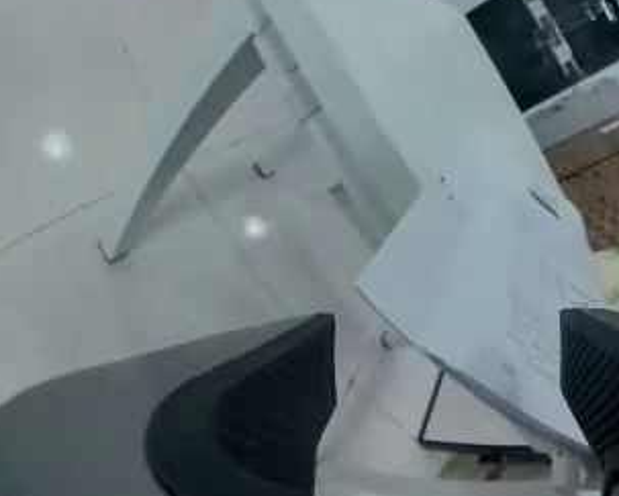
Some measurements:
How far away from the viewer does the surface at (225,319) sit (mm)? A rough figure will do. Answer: 899
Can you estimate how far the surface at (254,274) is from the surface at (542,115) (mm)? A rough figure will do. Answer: 4243
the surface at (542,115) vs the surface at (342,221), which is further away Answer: surface at (542,115)
